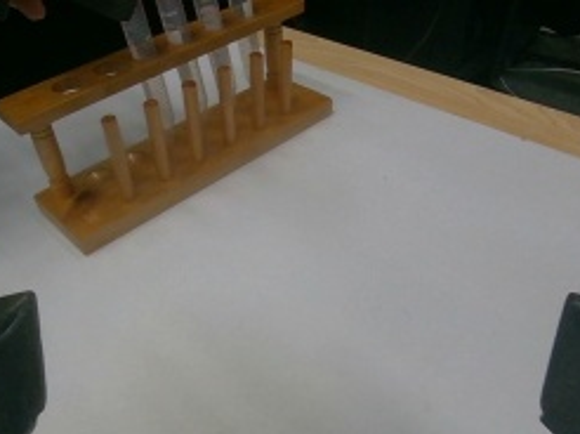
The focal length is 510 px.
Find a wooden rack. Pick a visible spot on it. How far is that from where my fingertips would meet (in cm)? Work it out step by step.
Where the fingertips would meet: pixel (280, 312), depth ≈ 11.2 cm
Wooden rack: pixel (100, 201), depth ≈ 34.6 cm
Ahead = object depth − fingertip depth = 34.6 − 11.2 = 23.4 cm
Right of the fingertips ≈ -10.3 cm
Down from the fingertips ≈ -6.1 cm
Straight-line distance = √(ahead² + right² + down²) = √(23.4² + (-10.3)² + (-6.1)²) = 26.3 cm
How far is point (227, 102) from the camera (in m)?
0.358
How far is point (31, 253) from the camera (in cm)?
33.8
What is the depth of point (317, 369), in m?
0.261
